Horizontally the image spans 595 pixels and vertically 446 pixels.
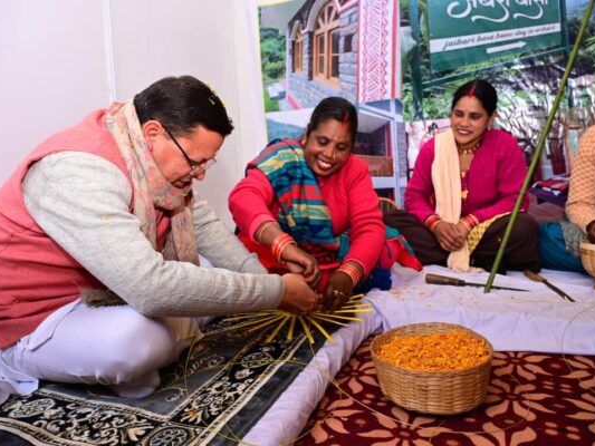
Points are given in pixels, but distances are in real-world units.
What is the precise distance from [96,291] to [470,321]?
1.66 meters

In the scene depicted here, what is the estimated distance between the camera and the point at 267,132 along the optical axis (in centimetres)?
475

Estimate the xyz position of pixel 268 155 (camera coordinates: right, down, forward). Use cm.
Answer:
(-15, -35, 267)

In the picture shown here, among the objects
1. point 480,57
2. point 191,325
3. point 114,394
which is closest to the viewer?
point 114,394

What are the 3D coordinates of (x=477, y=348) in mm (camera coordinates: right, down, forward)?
(606, 424, 1752)

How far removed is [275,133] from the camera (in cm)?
473

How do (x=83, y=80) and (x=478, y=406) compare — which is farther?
(x=83, y=80)

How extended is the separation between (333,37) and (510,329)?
3022 mm

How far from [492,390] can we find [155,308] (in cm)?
123

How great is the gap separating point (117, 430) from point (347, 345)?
0.98 metres

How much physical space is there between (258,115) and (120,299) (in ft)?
10.6

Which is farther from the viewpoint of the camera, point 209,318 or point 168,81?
point 209,318

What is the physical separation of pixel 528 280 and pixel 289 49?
2832 mm

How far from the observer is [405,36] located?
163 inches

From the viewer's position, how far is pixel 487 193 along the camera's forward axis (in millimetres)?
3456

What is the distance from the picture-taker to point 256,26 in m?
4.64

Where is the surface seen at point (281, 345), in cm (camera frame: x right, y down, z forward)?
(-6, 50, 211)

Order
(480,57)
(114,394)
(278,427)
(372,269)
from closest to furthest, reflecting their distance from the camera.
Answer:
(278,427)
(114,394)
(372,269)
(480,57)

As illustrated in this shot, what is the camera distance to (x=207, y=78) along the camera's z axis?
4.31 metres

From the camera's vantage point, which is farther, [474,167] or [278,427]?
[474,167]

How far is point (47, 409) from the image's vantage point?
1632 millimetres

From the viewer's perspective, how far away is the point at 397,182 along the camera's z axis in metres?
4.36

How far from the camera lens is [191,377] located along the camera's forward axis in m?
1.86
